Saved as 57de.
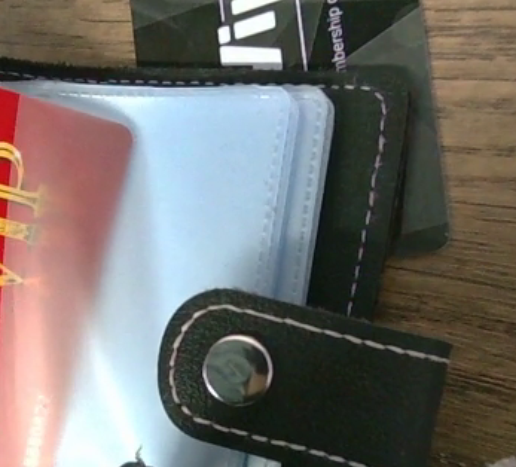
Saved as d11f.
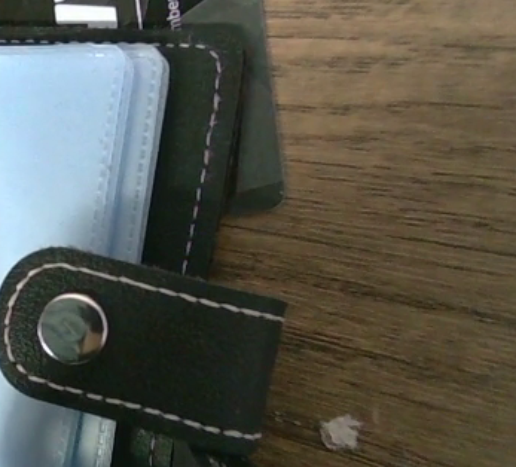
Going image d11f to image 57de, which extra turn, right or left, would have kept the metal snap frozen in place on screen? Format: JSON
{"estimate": "right"}
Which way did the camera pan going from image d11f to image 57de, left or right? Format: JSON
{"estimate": "left"}
